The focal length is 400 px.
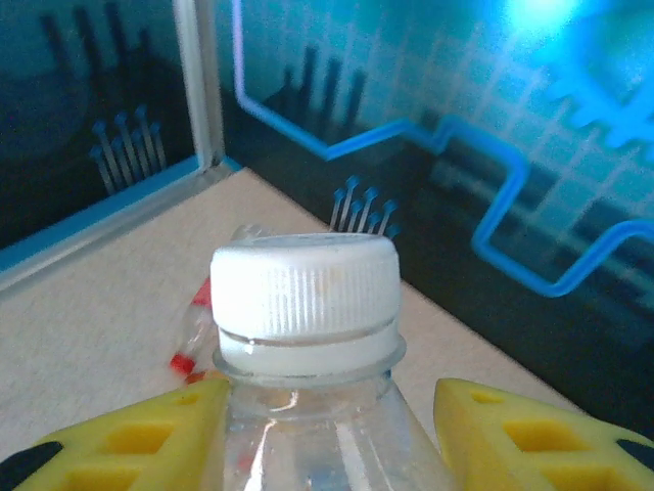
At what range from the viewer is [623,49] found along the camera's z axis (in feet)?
1.111

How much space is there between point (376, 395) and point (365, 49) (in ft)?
1.658

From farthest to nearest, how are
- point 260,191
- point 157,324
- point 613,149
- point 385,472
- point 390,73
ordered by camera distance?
point 260,191 > point 157,324 > point 390,73 > point 613,149 > point 385,472

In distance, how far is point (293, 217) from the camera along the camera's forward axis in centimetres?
74.1

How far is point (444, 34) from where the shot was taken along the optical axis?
1.402 feet

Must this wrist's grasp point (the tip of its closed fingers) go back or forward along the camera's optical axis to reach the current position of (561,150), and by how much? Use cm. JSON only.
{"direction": "forward", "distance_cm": 31.9}

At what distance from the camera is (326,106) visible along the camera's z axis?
588 mm

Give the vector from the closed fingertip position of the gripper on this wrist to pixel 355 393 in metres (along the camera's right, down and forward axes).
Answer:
(0.004, -0.007, -0.017)

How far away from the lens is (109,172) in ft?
2.302

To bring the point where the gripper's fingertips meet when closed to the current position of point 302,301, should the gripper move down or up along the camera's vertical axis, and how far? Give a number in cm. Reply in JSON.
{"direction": "up", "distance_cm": 2.5}

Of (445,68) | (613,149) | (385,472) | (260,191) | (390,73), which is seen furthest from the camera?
(260,191)

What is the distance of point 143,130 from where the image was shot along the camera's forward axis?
705 mm

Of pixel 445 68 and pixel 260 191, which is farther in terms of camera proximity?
pixel 260 191

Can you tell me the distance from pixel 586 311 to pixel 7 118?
79.3 centimetres

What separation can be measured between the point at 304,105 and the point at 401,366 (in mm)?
418

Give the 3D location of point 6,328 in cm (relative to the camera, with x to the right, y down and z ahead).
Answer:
(-43.7, 10.8, 53.8)

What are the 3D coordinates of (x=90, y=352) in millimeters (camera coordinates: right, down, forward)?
(-320, 138, 532)

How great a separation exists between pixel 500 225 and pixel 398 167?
0.158 m

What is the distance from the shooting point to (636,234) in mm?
407

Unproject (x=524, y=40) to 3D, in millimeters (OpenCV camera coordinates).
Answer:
(189, -202, 382)

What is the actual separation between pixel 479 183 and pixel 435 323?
242 mm

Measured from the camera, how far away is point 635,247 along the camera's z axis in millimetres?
414

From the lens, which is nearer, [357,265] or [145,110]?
[357,265]

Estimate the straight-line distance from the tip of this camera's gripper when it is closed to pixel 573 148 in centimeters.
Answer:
42.1

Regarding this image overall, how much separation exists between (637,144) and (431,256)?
29.2 cm

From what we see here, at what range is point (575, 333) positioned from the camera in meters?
0.513
